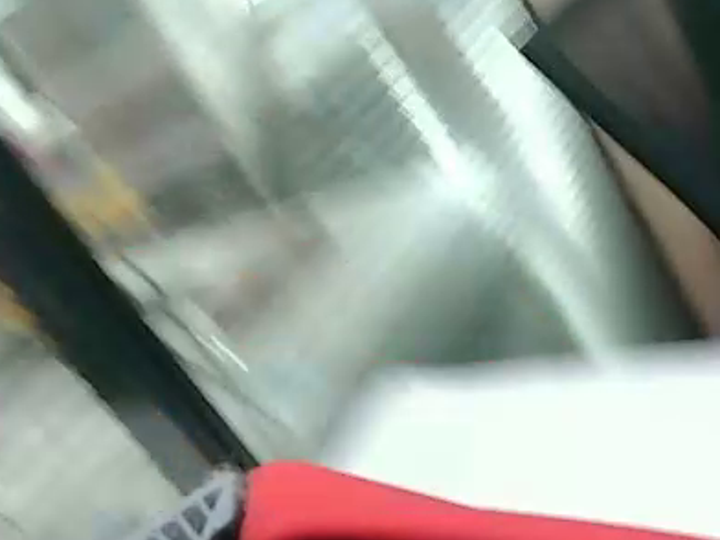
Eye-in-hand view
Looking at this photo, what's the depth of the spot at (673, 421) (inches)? Estimated at 23.5in.
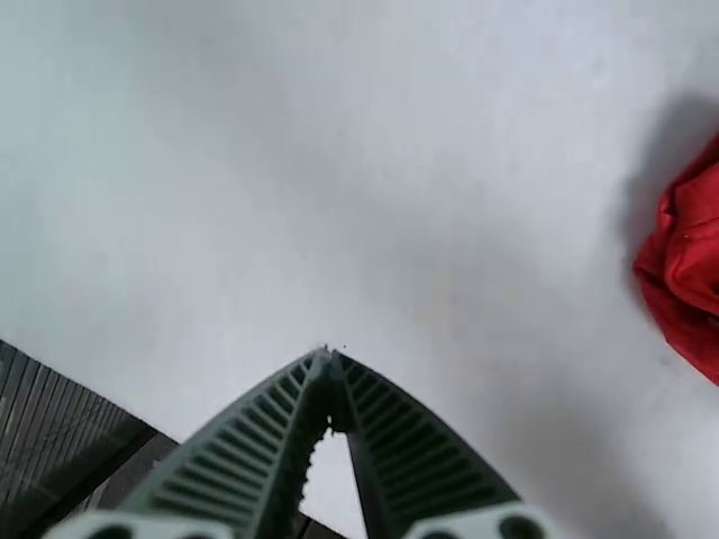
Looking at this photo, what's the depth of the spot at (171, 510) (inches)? Estimated at 3.1in.
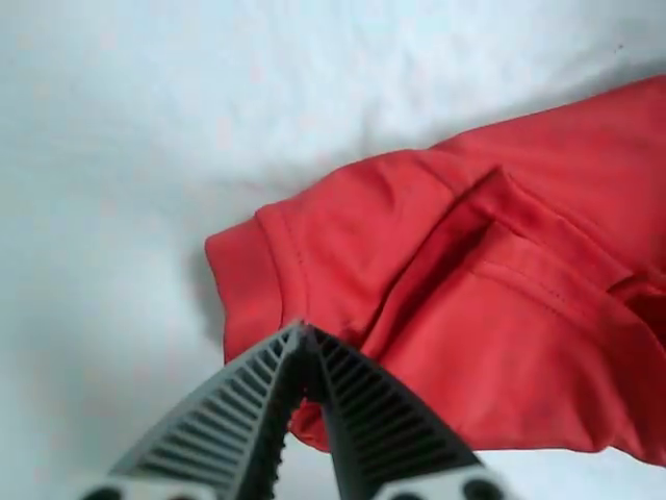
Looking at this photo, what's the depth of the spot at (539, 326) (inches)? Estimated at 6.5in.
